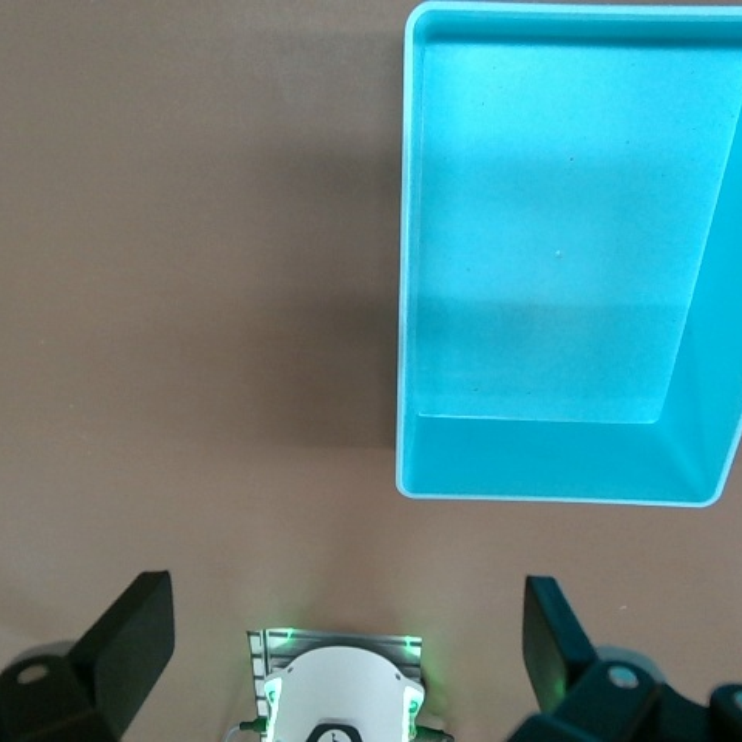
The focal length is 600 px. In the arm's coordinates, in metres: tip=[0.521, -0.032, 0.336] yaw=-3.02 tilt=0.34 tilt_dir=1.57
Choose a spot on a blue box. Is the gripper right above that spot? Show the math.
Blue box: at (617, 166)
Where the gripper would land: (391, 260)
Error right in the picture ~ 0.165 m
Error up in the picture ~ 0.070 m
Picture right, in the arm's axes = (cos(yaw), sin(yaw)) = (cos(-3.02), sin(-3.02)) = (-0.993, -0.121)
Picture up, in the arm's axes = (-sin(yaw), cos(yaw)) = (0.121, -0.993)
Move = error right * picture right + error up * picture up = 0.165 * (-0.993, -0.121) + 0.070 * (0.121, -0.993) = (-0.155, -0.089) m
New position = tip + move = (0.521, -0.032) + (-0.155, -0.089) = (0.366, -0.121) m
Distance to move = sqrt((-0.155)**2 + (-0.089)**2) = 0.179 m
Lined up (within 0.02 m)? 0.179 >= 0.02, so no
